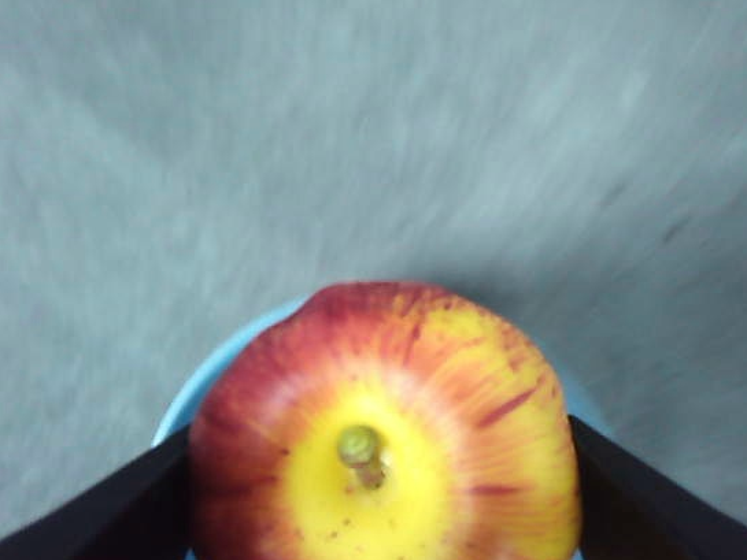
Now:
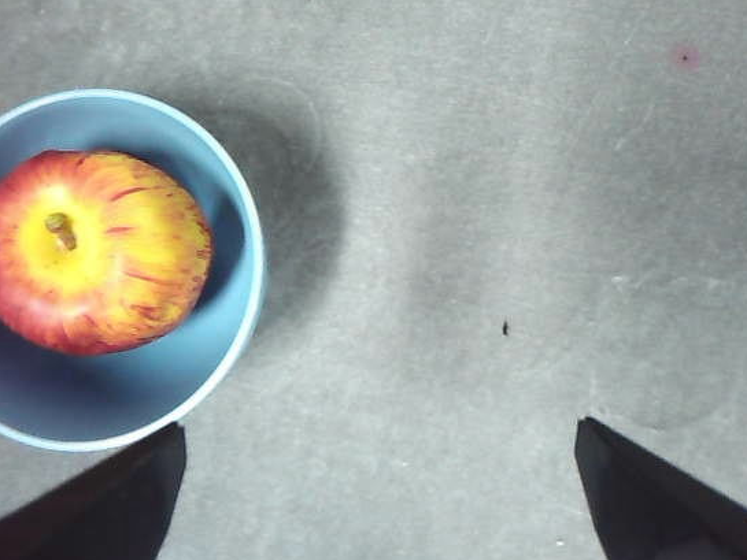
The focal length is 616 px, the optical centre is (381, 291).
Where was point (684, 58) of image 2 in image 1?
out of view
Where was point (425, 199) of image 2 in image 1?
hidden
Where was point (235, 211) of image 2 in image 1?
hidden
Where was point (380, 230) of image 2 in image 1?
hidden
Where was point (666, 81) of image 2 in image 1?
out of view
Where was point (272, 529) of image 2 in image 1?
out of view
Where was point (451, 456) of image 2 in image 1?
out of view
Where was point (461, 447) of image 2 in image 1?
out of view
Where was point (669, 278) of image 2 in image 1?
out of view
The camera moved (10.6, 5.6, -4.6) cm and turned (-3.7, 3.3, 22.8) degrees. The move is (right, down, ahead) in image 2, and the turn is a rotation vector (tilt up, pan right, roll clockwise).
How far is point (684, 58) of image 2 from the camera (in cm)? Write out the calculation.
Match in image 1: out of view, so can't triangulate
Estimated depth ≈ 25.3 cm
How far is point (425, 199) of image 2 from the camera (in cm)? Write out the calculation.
Match in image 1: hidden, so can't triangulate
Estimated depth ≈ 25.5 cm
